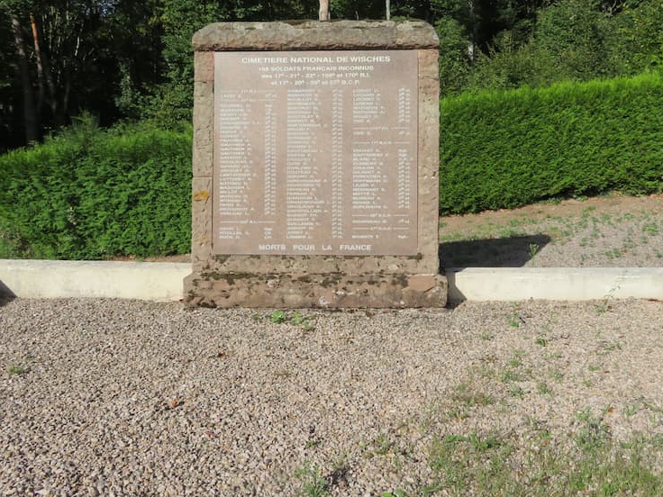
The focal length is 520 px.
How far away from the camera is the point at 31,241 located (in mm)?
9586

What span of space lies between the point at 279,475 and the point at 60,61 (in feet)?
99.1

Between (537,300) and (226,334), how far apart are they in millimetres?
3004

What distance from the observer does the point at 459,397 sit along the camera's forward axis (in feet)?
10.2

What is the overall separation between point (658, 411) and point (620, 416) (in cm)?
23

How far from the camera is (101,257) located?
30.7ft

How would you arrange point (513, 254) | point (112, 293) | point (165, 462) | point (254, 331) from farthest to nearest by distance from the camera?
point (513, 254)
point (112, 293)
point (254, 331)
point (165, 462)

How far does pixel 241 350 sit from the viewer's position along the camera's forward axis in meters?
4.07

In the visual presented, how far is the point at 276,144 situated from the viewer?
5.09 m

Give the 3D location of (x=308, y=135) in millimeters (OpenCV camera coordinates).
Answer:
(-217, -1098, 5052)

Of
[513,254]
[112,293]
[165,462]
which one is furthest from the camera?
[513,254]

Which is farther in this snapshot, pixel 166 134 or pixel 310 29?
pixel 166 134

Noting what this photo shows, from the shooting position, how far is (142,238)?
926 cm

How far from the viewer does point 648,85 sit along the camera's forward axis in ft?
34.9

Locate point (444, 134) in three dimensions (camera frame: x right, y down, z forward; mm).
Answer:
(2457, -2472, 11113)

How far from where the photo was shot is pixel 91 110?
89.5 feet

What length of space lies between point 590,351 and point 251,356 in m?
2.51

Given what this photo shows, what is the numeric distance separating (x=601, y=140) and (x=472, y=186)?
9.69 ft

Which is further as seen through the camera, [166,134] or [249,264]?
[166,134]

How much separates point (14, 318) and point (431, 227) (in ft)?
13.0

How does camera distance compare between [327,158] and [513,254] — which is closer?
[327,158]

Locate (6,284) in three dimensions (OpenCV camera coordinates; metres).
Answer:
(-3.43, 0.38, 5.79)

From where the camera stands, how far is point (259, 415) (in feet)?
9.87
